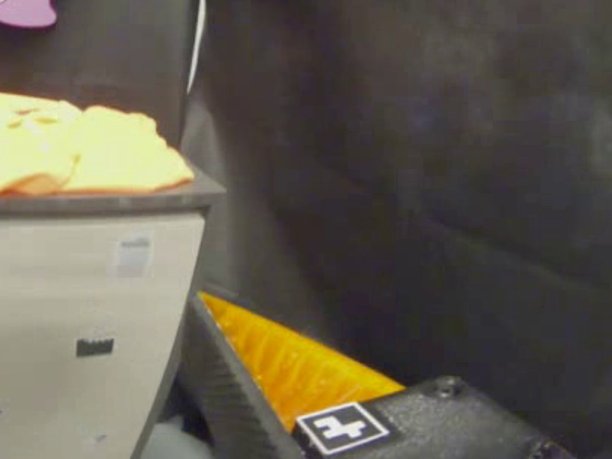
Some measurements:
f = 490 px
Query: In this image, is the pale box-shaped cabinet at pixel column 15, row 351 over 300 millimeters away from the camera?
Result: Yes.
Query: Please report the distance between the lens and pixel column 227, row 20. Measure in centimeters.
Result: 86.1 centimeters.
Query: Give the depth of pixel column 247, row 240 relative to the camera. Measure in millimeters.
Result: 952 millimeters.
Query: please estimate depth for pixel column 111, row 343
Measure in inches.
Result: 19.2 inches.
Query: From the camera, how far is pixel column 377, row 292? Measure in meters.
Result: 0.748 meters.
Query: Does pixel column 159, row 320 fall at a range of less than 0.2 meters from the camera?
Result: No.
